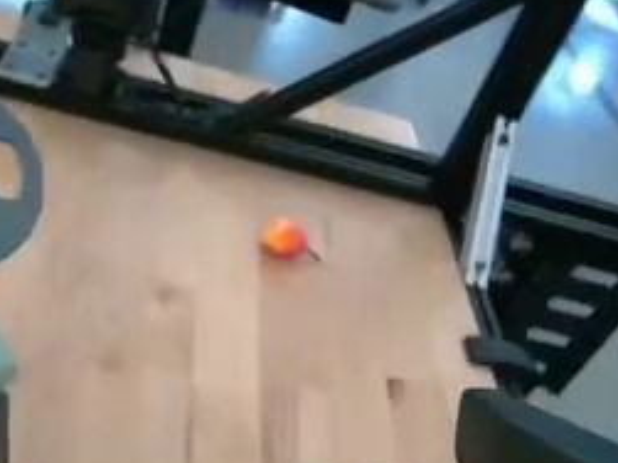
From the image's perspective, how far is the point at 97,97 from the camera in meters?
0.73

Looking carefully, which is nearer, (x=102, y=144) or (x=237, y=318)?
(x=237, y=318)

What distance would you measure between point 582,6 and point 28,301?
502 millimetres

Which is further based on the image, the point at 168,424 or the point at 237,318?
the point at 237,318

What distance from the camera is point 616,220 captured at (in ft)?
2.90

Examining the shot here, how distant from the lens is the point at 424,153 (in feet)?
2.81

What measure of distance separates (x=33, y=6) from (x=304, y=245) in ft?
1.36

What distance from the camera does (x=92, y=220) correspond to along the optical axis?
61.1cm

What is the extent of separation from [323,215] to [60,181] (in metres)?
0.24

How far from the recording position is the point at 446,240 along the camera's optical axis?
2.544 ft

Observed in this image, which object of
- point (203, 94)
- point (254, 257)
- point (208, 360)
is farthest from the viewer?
point (203, 94)

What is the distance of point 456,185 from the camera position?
0.80 metres

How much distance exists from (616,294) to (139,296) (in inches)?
21.06

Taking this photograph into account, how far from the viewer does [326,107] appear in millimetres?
909

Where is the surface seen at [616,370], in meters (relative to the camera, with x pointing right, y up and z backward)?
(0.814, -0.382, -2.325)

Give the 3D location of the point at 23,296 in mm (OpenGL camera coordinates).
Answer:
(-194, -44, -517)

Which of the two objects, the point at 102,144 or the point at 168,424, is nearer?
the point at 168,424

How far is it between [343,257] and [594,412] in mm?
1651

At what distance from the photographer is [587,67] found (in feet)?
13.51

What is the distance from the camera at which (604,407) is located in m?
2.17

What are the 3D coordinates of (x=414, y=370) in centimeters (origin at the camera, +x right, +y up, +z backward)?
(7.4, -10.3, -60.5)

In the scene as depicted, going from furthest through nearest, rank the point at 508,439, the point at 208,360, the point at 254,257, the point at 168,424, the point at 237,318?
the point at 254,257
the point at 237,318
the point at 208,360
the point at 168,424
the point at 508,439

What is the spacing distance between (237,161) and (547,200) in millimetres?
324
